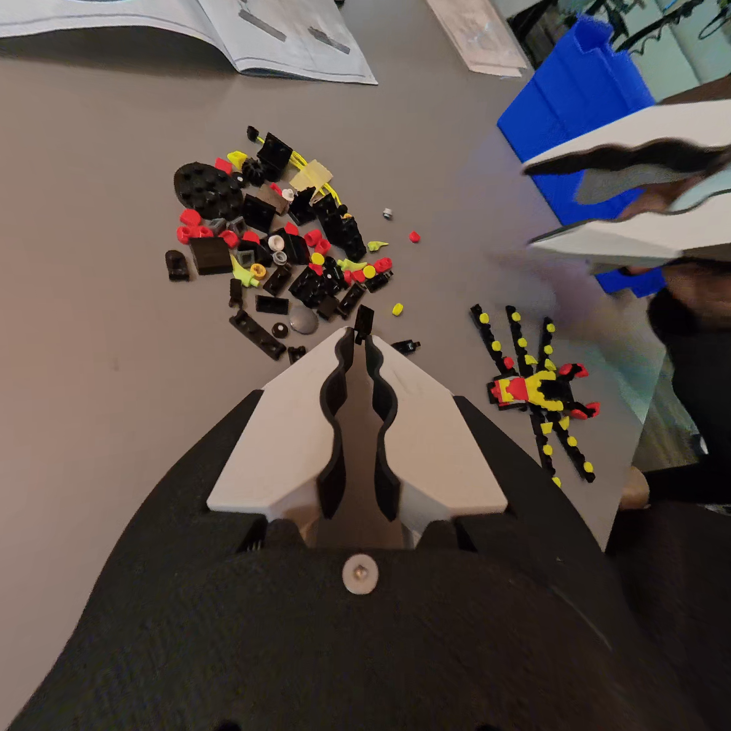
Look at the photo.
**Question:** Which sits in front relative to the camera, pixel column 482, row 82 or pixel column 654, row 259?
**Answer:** pixel column 654, row 259

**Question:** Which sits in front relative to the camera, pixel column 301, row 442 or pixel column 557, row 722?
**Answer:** pixel column 557, row 722

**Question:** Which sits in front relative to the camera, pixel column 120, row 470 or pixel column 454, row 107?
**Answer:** pixel column 120, row 470

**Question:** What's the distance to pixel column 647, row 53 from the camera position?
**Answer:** 406.3 centimetres

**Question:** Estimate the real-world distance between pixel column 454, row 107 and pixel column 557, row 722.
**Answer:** 44.6 centimetres

